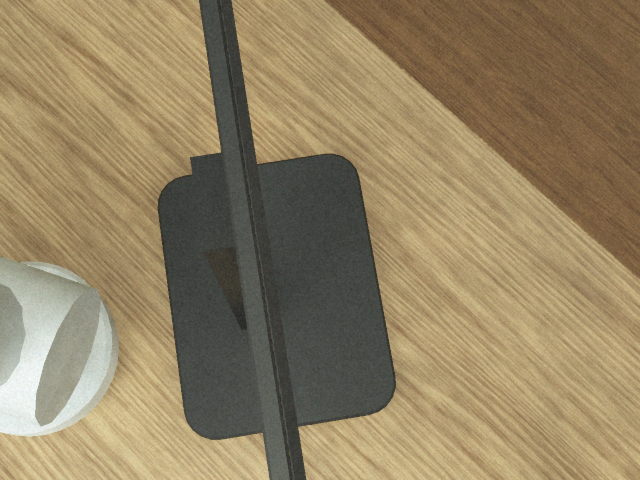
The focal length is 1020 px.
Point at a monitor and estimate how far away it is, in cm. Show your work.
Pixel: (306, 273)
Endpoints: (163, 251), (367, 225)
Apparent size = √((367 − 163)² + (251 − 225)²) = 206 px
Physical size ≈ 16.9 cm
Distance = focal length × physical size ÷ apparent size = 1020 × 16.9 ÷ 206 = 83.7 cm
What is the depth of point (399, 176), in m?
0.86
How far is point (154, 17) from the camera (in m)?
0.90
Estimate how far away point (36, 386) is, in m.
0.68
